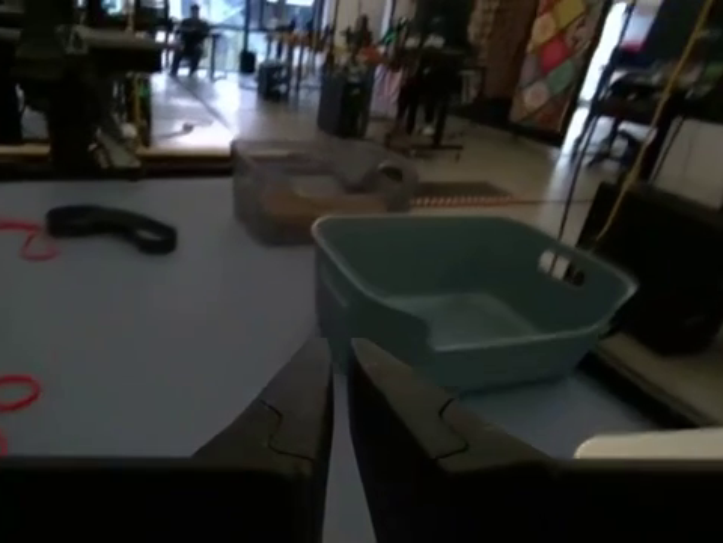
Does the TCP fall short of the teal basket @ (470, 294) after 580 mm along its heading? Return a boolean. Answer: False
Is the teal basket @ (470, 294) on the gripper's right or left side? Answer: right
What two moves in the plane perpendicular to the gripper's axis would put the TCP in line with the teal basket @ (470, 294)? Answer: Right: 147 mm, down: 118 mm
